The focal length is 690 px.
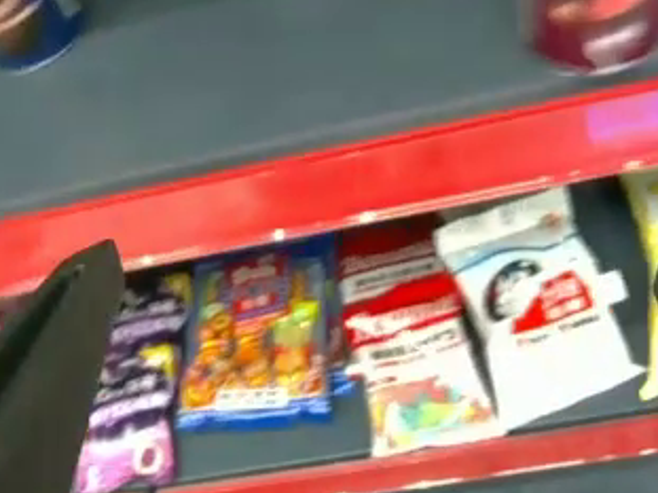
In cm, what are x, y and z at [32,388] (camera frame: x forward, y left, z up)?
(8.8, 3.8, -1.8)

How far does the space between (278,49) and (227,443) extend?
436mm

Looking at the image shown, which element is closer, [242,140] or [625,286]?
[242,140]

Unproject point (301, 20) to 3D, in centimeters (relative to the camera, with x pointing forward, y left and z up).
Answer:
(39.3, 1.5, 12.4)

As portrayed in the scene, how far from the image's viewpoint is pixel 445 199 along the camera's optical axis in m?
0.336

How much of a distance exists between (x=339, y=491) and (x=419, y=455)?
3.82 inches

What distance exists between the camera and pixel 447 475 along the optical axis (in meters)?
0.657

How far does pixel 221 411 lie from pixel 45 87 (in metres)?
0.371

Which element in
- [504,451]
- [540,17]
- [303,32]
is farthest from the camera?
[504,451]

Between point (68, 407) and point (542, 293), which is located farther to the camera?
point (542, 293)

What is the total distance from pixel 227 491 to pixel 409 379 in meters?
0.214

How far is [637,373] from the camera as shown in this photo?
0.625 meters

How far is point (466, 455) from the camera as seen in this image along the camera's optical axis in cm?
64.0

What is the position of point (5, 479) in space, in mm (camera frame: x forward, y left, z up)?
(78, 37, -27)

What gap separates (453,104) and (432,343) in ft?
1.230

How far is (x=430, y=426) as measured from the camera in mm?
640

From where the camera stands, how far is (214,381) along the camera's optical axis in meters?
0.699

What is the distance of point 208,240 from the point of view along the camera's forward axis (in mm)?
351

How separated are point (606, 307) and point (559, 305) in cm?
4.4

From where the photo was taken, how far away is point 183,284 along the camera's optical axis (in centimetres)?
80.3

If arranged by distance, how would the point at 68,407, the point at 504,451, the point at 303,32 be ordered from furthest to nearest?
1. the point at 504,451
2. the point at 303,32
3. the point at 68,407

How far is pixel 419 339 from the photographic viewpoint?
66.3 centimetres

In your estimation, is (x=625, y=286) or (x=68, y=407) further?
(x=625, y=286)
